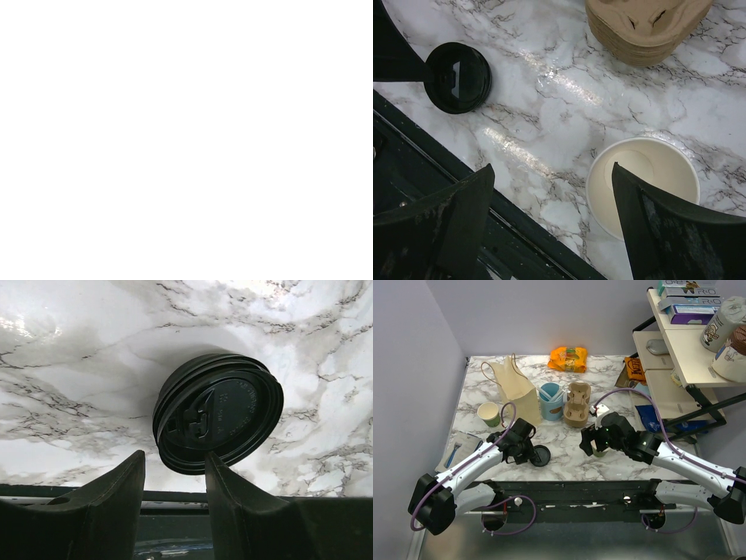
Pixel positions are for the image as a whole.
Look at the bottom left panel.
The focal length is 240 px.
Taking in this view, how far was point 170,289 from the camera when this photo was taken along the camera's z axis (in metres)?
0.139

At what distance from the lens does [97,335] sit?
141 mm

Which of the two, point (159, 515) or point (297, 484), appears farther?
point (297, 484)

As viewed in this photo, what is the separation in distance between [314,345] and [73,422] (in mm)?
190

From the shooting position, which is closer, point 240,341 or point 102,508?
point 102,508

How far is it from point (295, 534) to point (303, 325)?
0.181m

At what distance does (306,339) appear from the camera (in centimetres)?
18.3

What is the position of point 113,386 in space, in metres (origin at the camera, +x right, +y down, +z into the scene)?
(-0.049, -0.022, 0.161)

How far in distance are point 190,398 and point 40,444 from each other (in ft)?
0.367

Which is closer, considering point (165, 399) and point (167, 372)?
point (165, 399)

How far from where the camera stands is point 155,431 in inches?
6.09

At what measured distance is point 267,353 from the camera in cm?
18.0

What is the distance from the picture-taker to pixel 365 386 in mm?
231

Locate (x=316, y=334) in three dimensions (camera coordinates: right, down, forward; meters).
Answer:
(0.099, -0.065, 0.183)

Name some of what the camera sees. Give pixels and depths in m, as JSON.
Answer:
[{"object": "round black lid", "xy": [223, 413], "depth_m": 0.171}]

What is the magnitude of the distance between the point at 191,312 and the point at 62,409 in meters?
0.105

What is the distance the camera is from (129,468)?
4.32 inches

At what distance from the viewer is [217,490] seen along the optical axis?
0.085m
